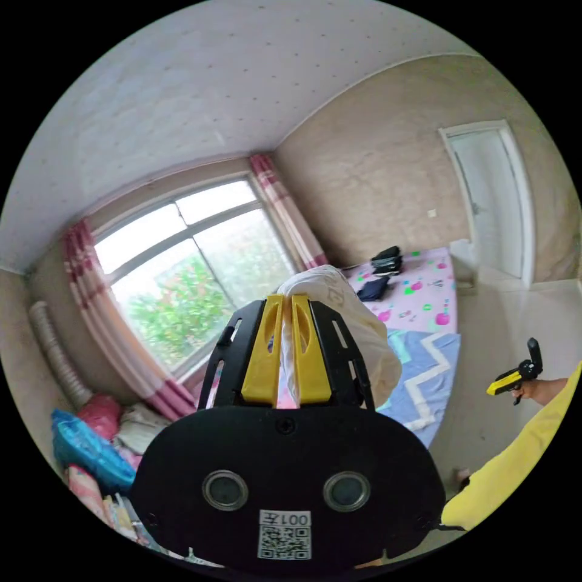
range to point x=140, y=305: 1.6 m.
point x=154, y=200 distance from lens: 1.6 m.
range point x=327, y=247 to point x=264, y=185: 1.7 m.
